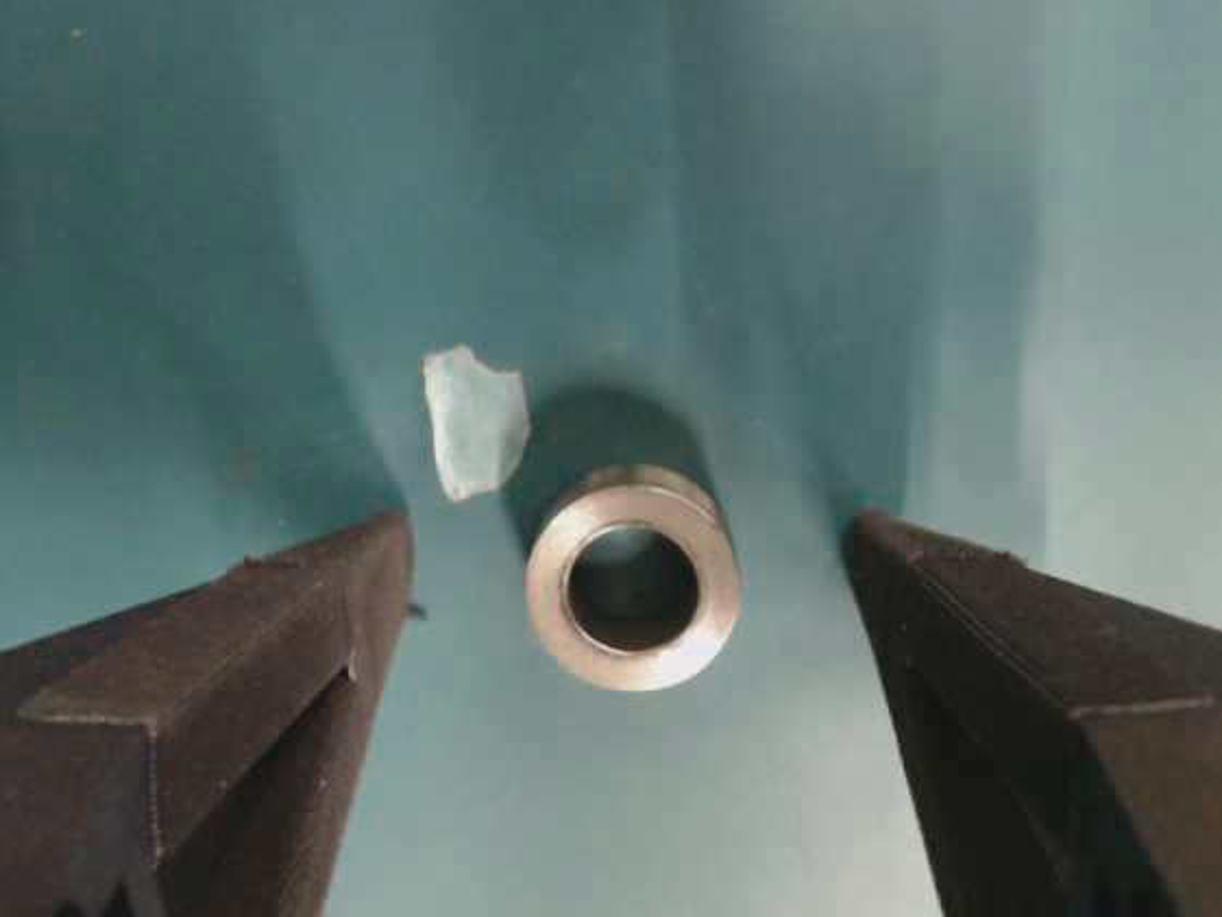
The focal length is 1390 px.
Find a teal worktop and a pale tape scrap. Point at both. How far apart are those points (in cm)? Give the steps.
Teal worktop: pixel (1131, 286), depth ≈ 16.6 cm
Pale tape scrap: pixel (473, 417), depth ≈ 16.8 cm
Gap in the image plane ≈ 8.1 cm
Depth gap = 16.8 − 16.6 = 0.2 cm
Distance = √(gap in the image plane² + depth gap²) = √(8.1² + 0.2²) = 8.1 cm
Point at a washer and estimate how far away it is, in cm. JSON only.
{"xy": [630, 580], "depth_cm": 17.0}
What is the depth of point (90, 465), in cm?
16.8
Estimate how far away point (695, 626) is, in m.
0.16
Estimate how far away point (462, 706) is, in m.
0.18
